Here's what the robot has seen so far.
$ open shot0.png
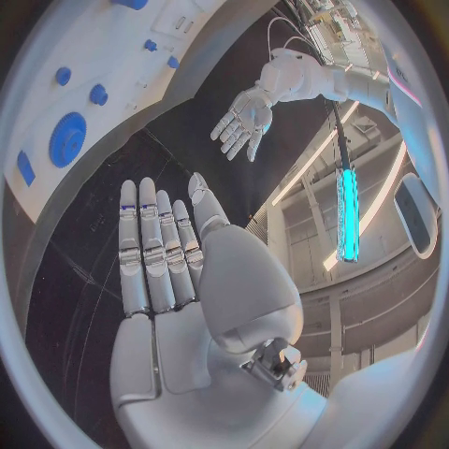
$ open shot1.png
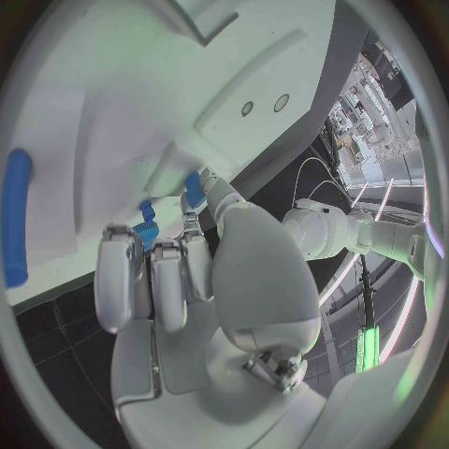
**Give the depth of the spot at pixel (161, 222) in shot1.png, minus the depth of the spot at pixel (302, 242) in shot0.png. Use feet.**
-7.8

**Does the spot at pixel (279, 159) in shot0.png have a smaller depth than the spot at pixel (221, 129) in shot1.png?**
No.

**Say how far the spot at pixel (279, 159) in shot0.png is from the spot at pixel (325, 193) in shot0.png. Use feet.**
7.2

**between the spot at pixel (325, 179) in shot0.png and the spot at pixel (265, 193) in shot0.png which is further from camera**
spot at pixel (325, 179) in shot0.png

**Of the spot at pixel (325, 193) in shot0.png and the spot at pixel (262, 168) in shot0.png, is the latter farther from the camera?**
No.

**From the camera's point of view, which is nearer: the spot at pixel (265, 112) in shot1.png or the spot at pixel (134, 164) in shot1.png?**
spot at pixel (134, 164) in shot1.png

